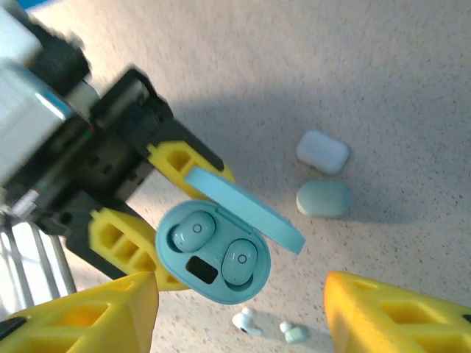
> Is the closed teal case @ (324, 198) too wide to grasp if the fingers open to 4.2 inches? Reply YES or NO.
NO
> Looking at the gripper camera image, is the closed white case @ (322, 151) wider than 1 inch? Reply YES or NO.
YES
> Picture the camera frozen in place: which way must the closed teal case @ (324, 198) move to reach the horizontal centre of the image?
left
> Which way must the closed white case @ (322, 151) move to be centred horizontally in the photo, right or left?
left
